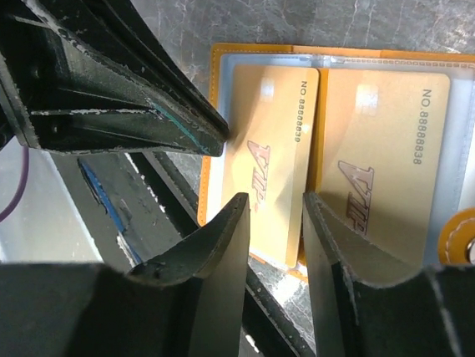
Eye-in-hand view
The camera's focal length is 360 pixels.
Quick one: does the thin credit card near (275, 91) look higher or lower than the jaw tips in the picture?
Higher.

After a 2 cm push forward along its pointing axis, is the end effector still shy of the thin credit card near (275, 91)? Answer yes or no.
Yes.

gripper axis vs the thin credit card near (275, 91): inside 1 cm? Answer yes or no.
No.

